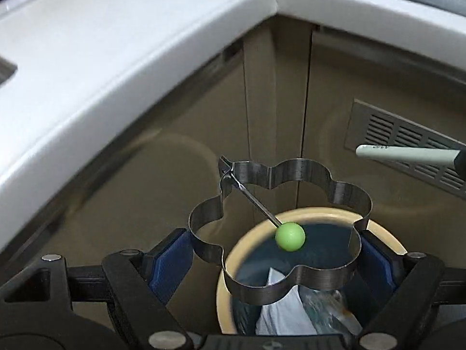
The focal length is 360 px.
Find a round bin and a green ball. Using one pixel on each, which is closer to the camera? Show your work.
Round bin: at (324, 222), depth ≈ 54.8 cm
Green ball: at (289, 237), depth ≈ 15.7 cm
Depths: 15.7 < 54.8
Answer: green ball
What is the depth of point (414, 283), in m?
0.083
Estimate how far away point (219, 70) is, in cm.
34.7
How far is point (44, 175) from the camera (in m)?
0.191
